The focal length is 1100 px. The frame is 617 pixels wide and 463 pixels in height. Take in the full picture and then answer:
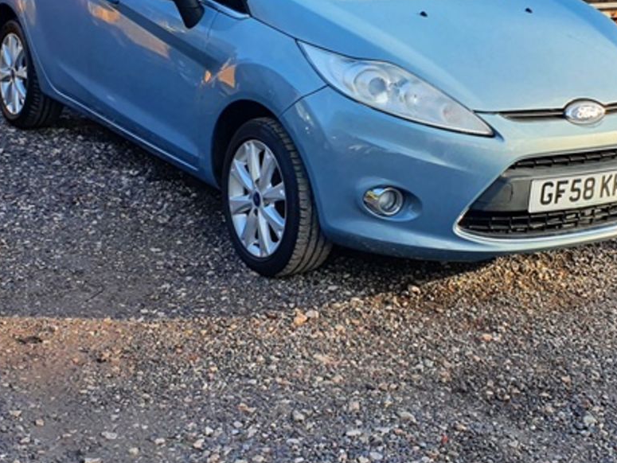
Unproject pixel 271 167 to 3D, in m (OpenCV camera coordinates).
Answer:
(-0.14, -0.25, 4.24)

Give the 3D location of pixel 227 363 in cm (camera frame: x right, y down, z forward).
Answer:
(-26, 44, 375)

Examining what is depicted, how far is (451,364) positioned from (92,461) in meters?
1.24

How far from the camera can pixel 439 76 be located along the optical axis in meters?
3.93

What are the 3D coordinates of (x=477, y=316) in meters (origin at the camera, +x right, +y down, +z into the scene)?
(0.63, 0.31, 4.10)

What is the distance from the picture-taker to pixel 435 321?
13.3 ft

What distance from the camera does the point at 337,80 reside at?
157 inches

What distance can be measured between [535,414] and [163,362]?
4.05 ft

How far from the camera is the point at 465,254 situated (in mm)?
3967

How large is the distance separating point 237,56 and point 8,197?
1.53 metres

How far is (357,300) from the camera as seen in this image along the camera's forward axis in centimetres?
423

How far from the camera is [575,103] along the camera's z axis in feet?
13.1

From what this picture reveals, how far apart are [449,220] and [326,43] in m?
0.82

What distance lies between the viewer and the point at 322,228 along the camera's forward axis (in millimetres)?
4092

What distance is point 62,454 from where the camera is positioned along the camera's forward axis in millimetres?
3203

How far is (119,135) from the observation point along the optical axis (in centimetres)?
545

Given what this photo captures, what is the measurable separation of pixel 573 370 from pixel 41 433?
1.72 meters

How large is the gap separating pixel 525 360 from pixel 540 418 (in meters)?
0.39
